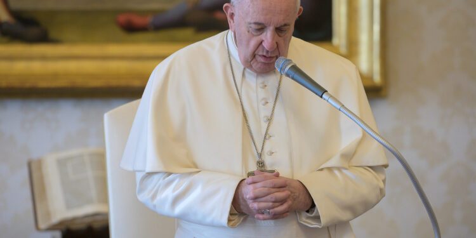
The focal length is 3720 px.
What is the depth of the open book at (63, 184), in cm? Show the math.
Opposite edges: (73, 149), (73, 229)
True size ≈ 18.8 cm
Size in the image = 229 − 149 = 80 px
Distance = focal length × true size ÷ size in the image = 3720 × 18.8 ÷ 80 = 874.2 cm
